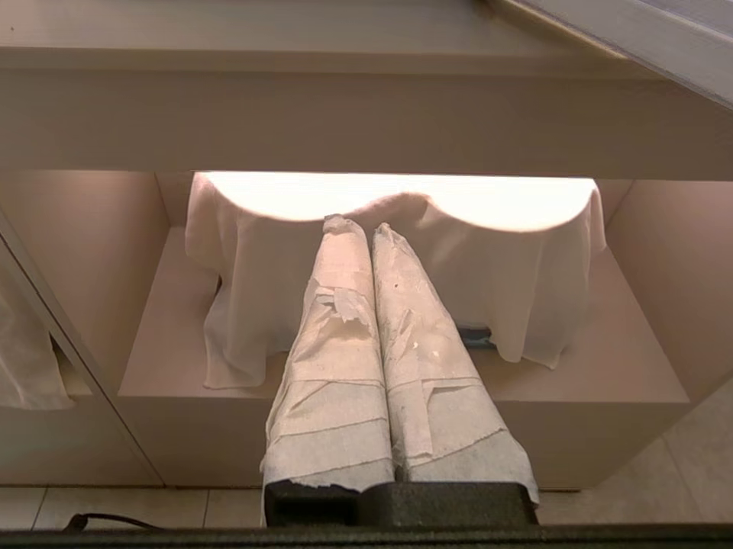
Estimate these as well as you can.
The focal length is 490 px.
Give me the range from the camera to point 563,335. Give it in centimetres. Tell me briefly.
Answer:
Estimated at 73.8 cm.
closer one? point 708,472 / point 150,400
Tell me briefly.
Answer:
Point 150,400, I think.
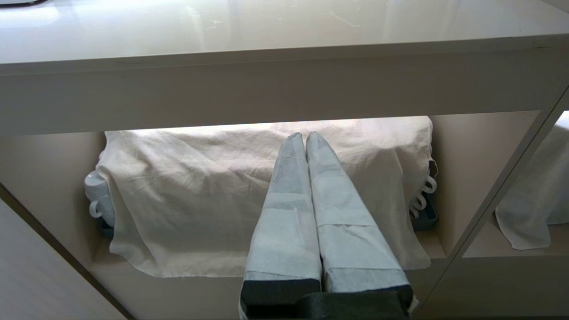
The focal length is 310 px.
Give me the range from the camera to point 79,174. Give it in centimetres. Tell me briefly.
Answer:
Estimated at 67.1 cm.
closer one? point 46,142 / point 155,233
Tell me briefly.
Answer:
Point 46,142, I think.
